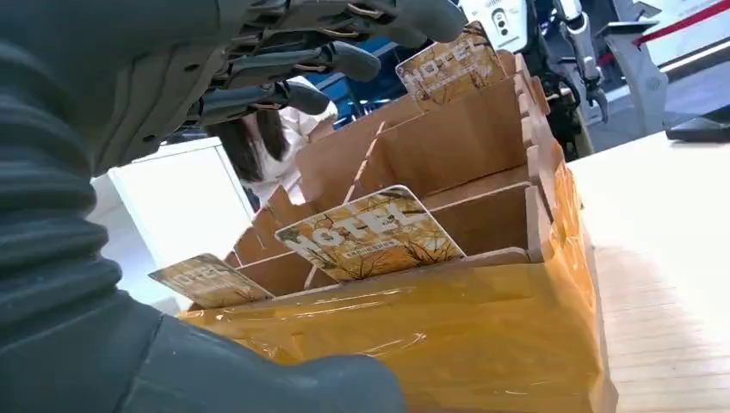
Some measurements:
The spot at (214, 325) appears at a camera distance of 18 cm.
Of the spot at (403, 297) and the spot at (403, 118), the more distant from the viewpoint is the spot at (403, 118).
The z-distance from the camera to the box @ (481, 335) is 12 cm.
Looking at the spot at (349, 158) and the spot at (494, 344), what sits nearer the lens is the spot at (494, 344).
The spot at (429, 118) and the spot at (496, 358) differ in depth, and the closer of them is the spot at (496, 358).
